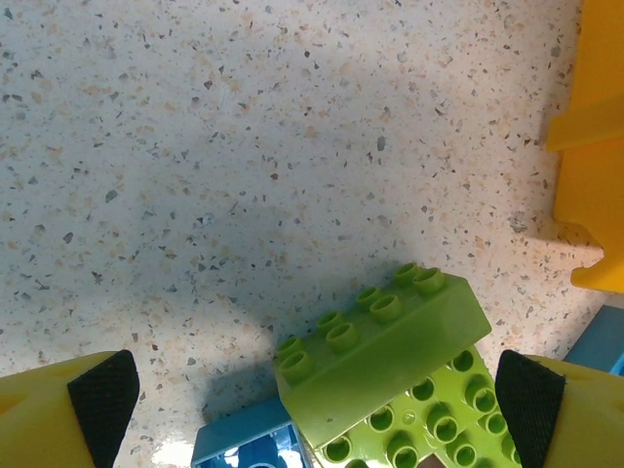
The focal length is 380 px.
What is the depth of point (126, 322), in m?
0.12
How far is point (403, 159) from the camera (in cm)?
14.2
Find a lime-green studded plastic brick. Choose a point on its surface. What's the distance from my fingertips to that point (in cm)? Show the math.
Where the fingertips would meet: pixel (317, 372), depth ≈ 9.3 cm
Lime-green studded plastic brick: pixel (367, 353), depth ≈ 10.7 cm
Forward = object depth - fingertip depth = 10.7 - 9.3 = 1.4 cm
Right of the fingertips ≈ 1.4 cm
Down from the fingertips ≈ 0.0 cm
Total distance = sqrt(forward^2 + right^2 + down^2) = sqrt(1.4^2 + 1.4^2 + 0.0^2) = 2.0 cm
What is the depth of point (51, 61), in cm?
12.0
